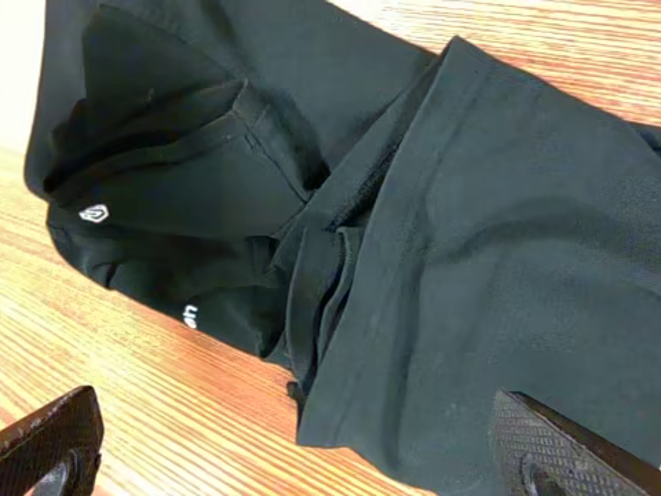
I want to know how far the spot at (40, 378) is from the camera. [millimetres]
approximately 375 millimetres
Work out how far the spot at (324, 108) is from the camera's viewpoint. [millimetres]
approximately 237 millimetres
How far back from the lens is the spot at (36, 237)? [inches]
approximately 13.9 inches
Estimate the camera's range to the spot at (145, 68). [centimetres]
approximately 24.7 centimetres
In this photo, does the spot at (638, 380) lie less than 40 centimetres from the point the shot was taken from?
yep
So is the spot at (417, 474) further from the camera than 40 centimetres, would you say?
nope
